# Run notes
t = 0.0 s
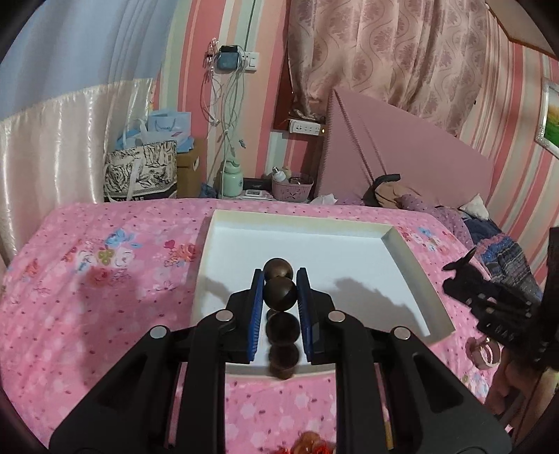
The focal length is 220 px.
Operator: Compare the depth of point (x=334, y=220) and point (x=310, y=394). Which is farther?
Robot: I think point (x=334, y=220).
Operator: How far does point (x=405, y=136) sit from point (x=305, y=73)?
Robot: Straight line: 63.3 cm.
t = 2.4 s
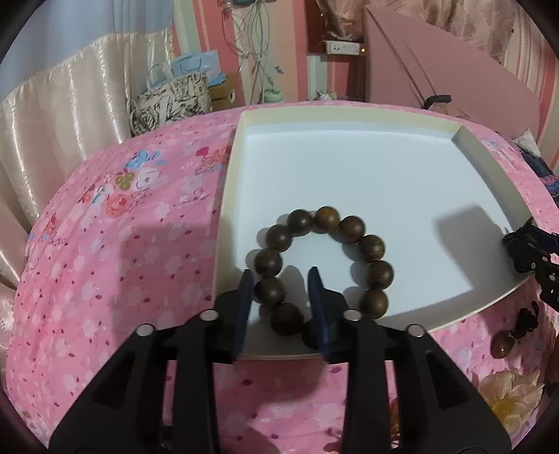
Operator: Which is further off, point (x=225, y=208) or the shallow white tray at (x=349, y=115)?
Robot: The shallow white tray at (x=349, y=115) is farther.
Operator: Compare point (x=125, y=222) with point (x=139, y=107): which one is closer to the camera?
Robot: That's point (x=125, y=222).
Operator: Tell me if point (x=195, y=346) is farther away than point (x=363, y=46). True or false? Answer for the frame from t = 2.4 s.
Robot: false
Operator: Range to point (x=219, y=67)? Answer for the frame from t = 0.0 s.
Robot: Depth: 69.7 cm.
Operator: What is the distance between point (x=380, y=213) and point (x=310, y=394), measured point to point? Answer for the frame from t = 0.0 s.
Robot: Estimated: 40.9 cm.
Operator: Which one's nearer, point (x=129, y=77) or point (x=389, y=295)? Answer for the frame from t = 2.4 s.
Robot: The closer one is point (x=389, y=295).
